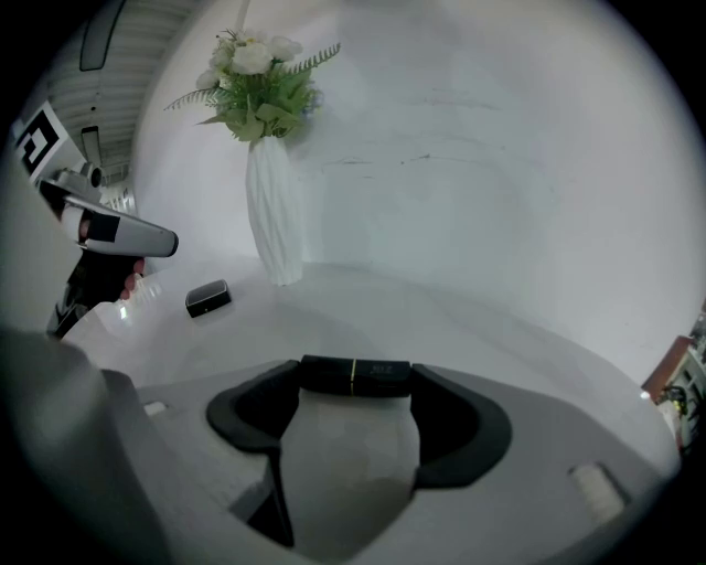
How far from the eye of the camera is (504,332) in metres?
0.145

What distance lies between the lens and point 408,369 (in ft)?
0.298

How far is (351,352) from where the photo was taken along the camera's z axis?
141 millimetres

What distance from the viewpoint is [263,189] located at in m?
0.171

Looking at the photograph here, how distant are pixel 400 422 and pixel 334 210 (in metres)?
0.283

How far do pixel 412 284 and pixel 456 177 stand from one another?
0.167 meters

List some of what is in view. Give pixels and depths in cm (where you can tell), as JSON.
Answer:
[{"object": "thin gold band", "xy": [353, 368]}, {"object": "small black rectangular case", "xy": [207, 297], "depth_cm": 19.0}]

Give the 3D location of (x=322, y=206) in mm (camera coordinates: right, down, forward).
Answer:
(-56, -130, 270)

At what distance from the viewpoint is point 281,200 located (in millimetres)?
186

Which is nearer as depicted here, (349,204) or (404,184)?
(404,184)

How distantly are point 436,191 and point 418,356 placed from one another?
0.209 metres

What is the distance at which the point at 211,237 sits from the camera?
44.1 cm

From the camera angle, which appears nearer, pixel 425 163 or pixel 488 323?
pixel 488 323

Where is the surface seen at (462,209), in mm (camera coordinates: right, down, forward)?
(148, -100, 195)

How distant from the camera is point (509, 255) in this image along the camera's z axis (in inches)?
7.51

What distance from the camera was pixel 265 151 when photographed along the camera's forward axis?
6.17 inches

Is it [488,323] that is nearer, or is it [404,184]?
[488,323]

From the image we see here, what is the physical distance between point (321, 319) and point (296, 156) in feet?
0.922
